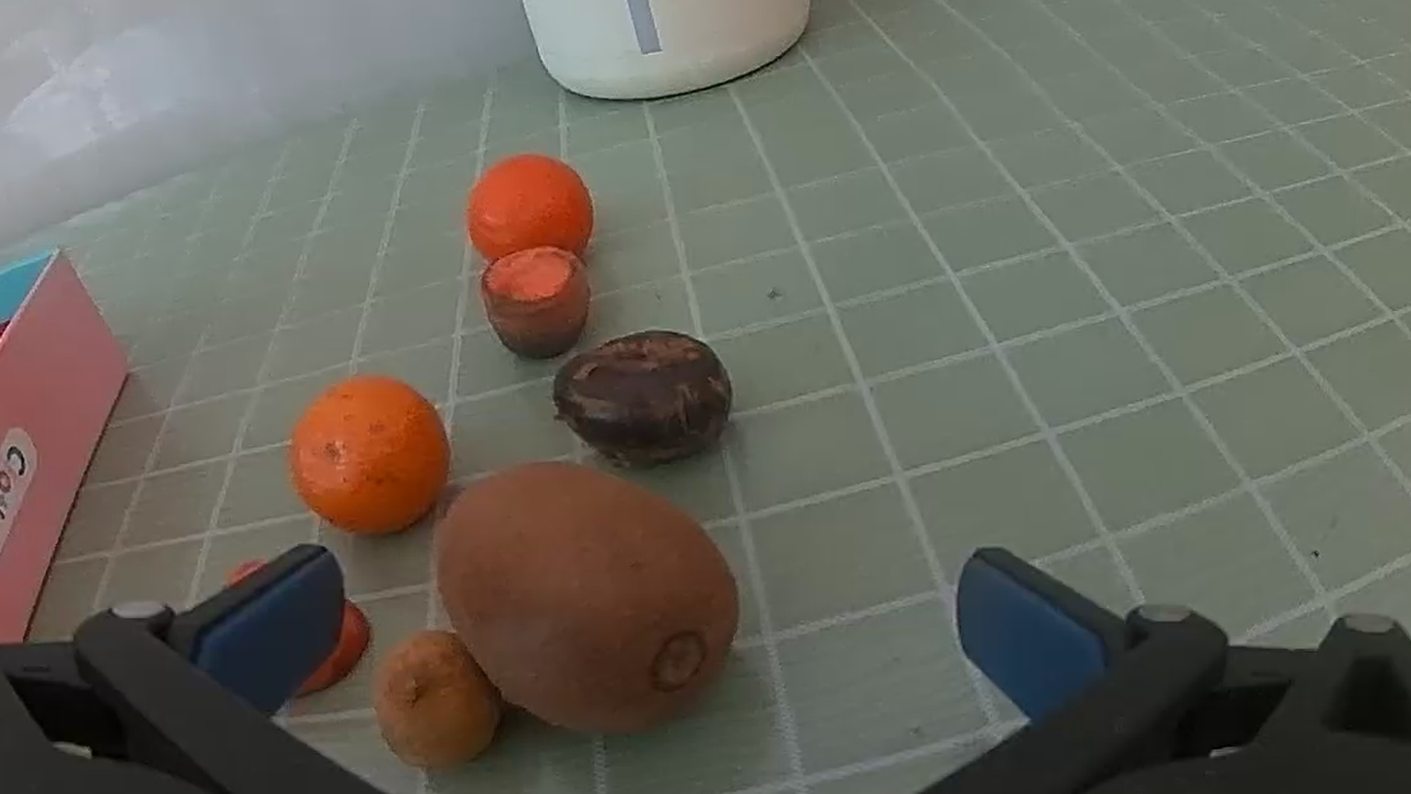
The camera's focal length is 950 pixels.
Of the dark brown fruit seen at (645, 398) and the brown kiwi, which is smaller once you account for perspective? The dark brown fruit
Going from the brown kiwi seen at (588, 595) to the dark brown fruit seen at (645, 398), what are the camera-frame left/right, up/down and forward/back distances? [inches] Round it. 0 inches to the right / 1 inch up / 2 inches forward
